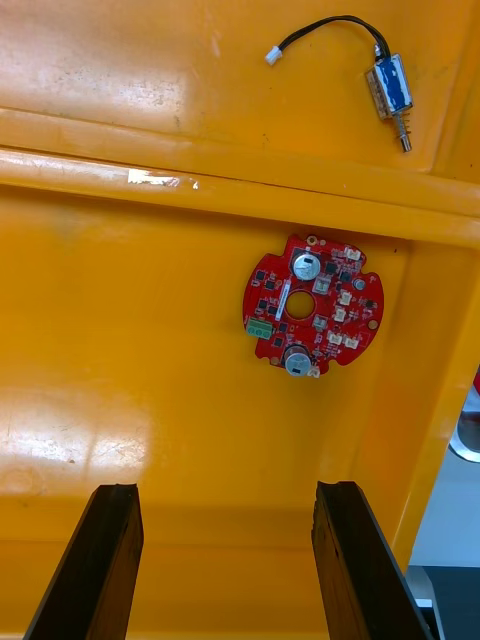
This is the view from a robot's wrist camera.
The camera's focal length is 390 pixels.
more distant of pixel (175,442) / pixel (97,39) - Pixel (175,442)
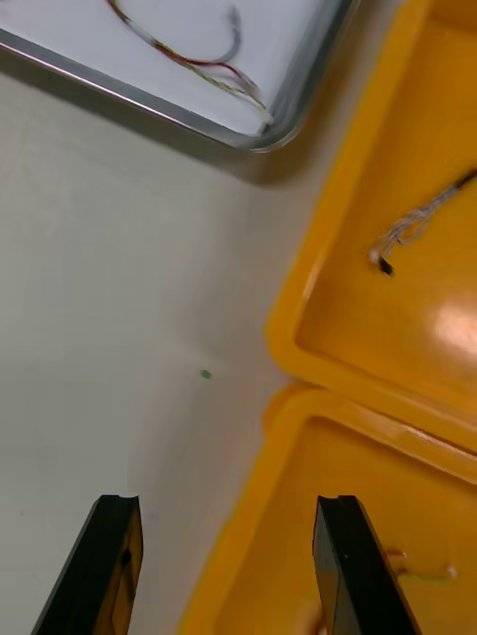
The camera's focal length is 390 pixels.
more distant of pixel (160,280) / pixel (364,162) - Pixel (160,280)
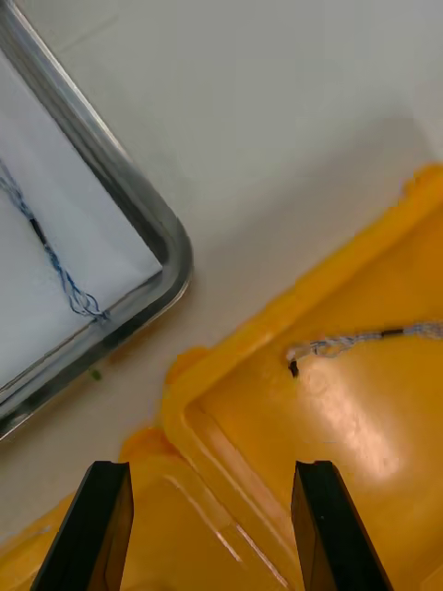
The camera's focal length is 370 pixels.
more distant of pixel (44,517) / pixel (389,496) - Pixel (389,496)
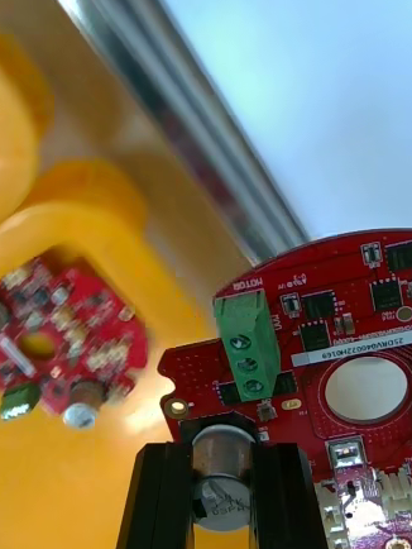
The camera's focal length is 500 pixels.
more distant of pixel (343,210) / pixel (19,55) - Pixel (343,210)
